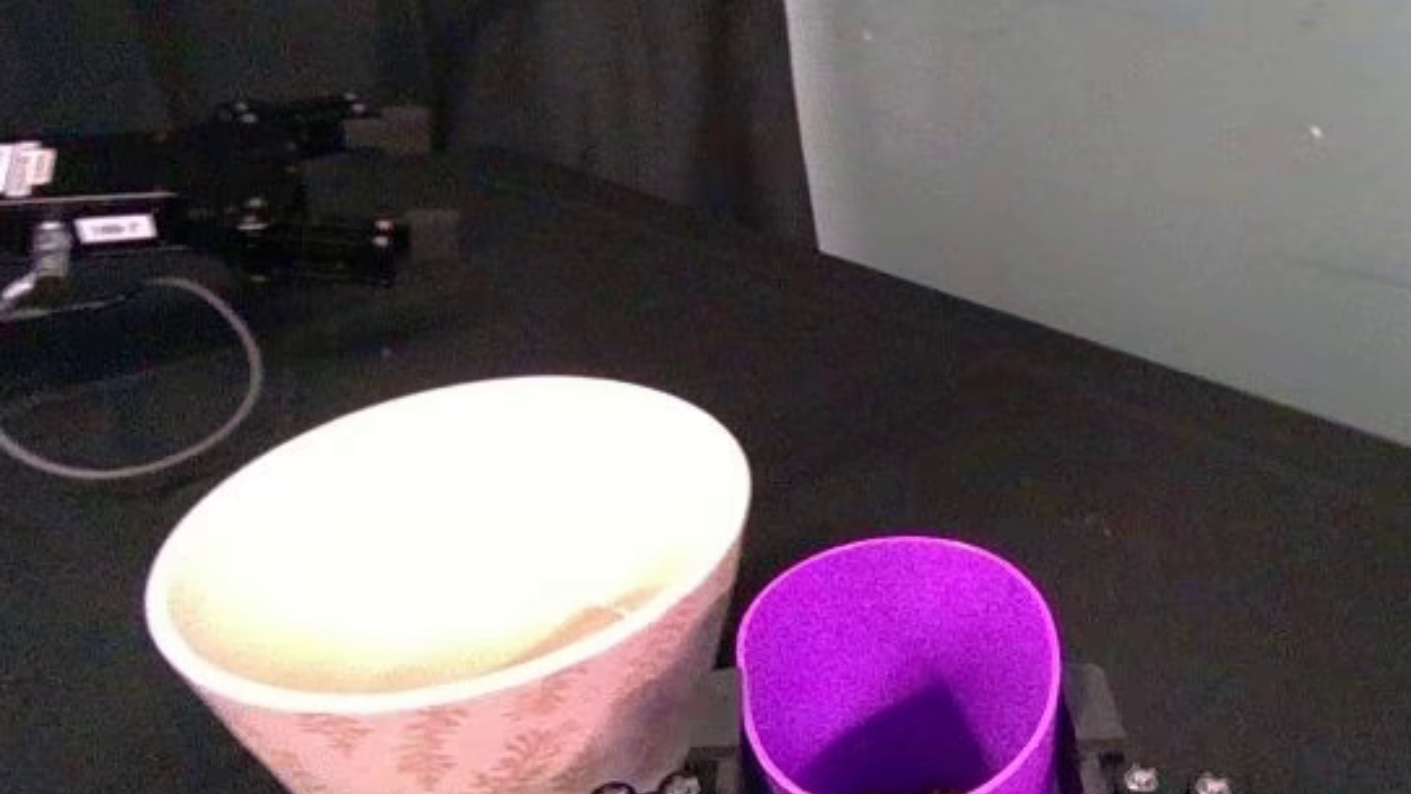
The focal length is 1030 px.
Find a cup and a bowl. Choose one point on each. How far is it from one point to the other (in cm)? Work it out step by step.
Cup: at (899, 706), depth ≈ 17.9 cm
Bowl: at (446, 774), depth ≈ 19.4 cm
Difference in the image plane ≈ 8.7 cm
Depth difference = 19.4 - 17.9 = 1.5 cm
Distance = sqrt(difference in the image plane^2 + depth difference^2) = sqrt(8.7^2 + 1.5^2) = 8.8 cm
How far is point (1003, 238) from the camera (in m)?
0.891
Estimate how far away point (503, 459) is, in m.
0.301
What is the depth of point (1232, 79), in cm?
69.7
